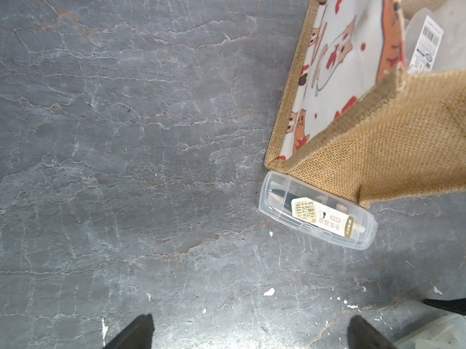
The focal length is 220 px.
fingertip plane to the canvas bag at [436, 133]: 96 mm
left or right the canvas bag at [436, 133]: Right
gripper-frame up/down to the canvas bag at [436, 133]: Up by 54 mm
